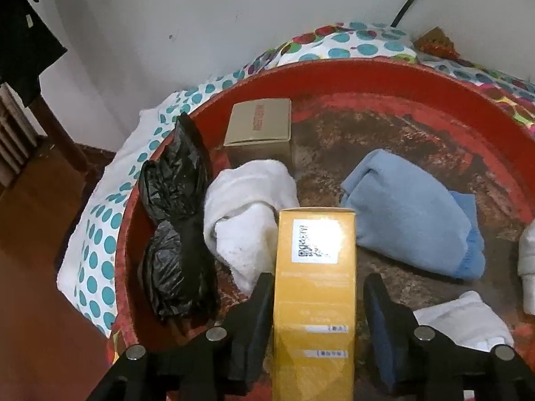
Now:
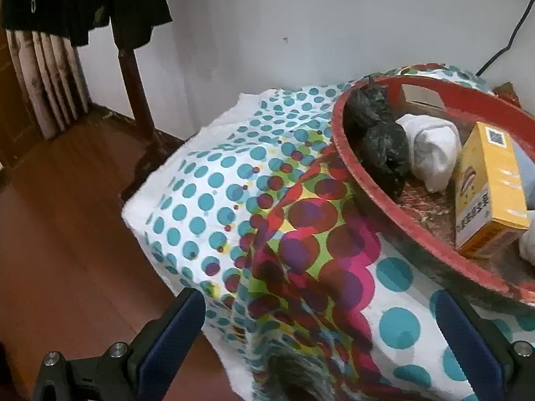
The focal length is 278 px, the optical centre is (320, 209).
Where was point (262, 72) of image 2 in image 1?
[165, 73]
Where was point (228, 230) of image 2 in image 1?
hidden
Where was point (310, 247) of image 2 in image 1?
hidden
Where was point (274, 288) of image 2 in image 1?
hidden
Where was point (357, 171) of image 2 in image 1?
[127, 330]
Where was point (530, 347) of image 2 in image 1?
on the gripper
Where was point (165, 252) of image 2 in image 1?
[95, 322]
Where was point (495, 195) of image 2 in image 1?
[282, 382]
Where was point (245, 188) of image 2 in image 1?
hidden
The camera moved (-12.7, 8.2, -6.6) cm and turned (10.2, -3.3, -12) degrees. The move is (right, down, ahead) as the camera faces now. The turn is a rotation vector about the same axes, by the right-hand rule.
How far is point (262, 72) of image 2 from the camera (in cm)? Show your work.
In image 1: (165, 73)
Lens distortion: too large to triangulate
Depth ≈ 68.5 cm
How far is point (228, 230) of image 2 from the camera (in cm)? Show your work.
In image 1: hidden, so can't triangulate
Depth ≈ 34.8 cm
